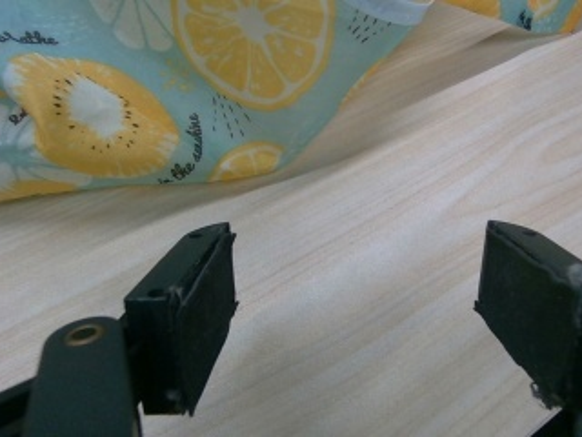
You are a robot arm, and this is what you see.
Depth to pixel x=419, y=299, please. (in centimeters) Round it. 13 cm
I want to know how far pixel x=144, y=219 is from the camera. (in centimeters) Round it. 15 cm
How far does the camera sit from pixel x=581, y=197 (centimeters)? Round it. 14 cm
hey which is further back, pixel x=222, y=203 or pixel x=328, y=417 Pixel x=222, y=203
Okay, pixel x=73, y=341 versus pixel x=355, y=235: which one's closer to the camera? Pixel x=73, y=341
